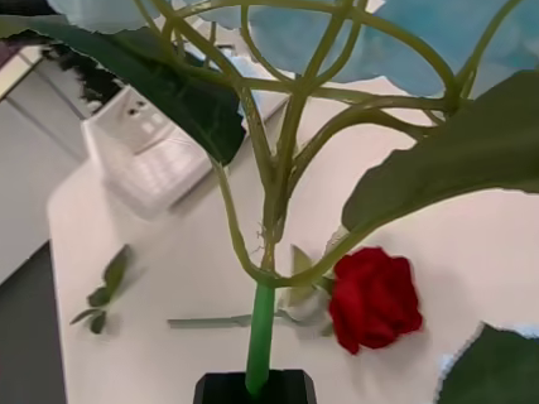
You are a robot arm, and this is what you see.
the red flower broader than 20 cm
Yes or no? no
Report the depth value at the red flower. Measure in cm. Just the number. 39.2
